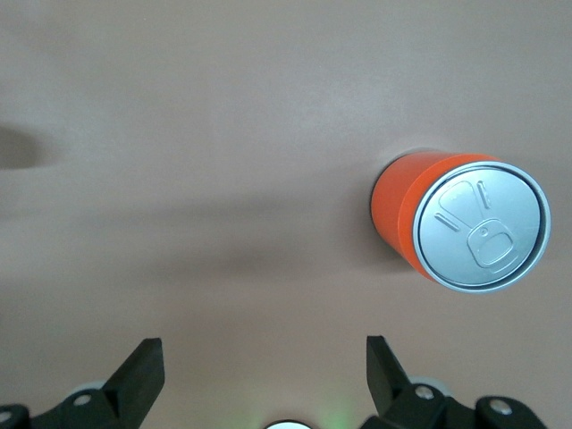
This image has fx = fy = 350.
Camera-to-pixel 472,71 range in centimeters? Digits only.
Answer:
56.3
More than 40 cm between the camera and pixel 147,98? True or false?
Answer:
True
What's the straight distance from pixel 147,98 over to pixel 264,97 in centimeters? Digits only.
Answer:
20.2
